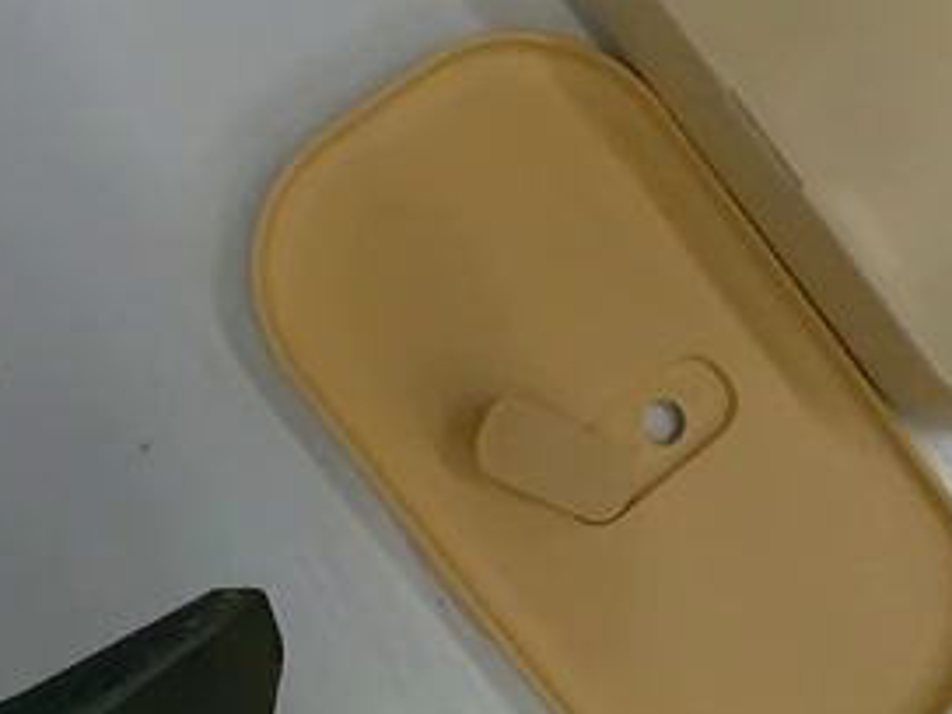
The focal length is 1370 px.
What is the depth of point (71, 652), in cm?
27.6
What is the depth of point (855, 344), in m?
0.306
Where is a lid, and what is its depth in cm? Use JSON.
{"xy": [516, 295], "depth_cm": 29.7}
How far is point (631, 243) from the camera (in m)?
0.304
